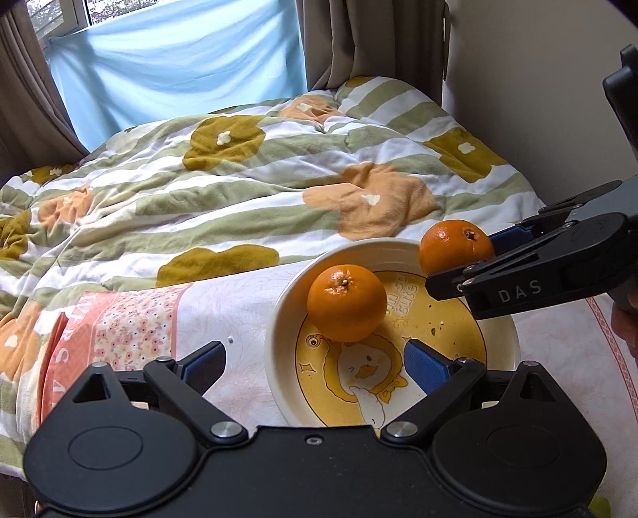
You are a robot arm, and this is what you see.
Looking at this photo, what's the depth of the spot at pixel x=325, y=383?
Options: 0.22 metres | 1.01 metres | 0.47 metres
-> 0.22 metres
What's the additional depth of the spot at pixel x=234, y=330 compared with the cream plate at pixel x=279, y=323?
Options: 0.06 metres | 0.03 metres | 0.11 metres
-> 0.03 metres
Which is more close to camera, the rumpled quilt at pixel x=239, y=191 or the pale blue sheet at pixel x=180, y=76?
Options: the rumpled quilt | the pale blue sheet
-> the rumpled quilt
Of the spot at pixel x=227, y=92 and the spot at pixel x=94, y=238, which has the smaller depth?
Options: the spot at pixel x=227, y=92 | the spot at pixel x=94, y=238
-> the spot at pixel x=94, y=238
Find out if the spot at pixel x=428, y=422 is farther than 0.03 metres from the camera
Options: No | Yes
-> Yes
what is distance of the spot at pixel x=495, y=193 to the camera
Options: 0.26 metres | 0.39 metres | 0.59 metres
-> 0.59 metres
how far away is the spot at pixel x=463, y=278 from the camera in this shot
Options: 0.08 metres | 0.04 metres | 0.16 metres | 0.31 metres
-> 0.16 metres
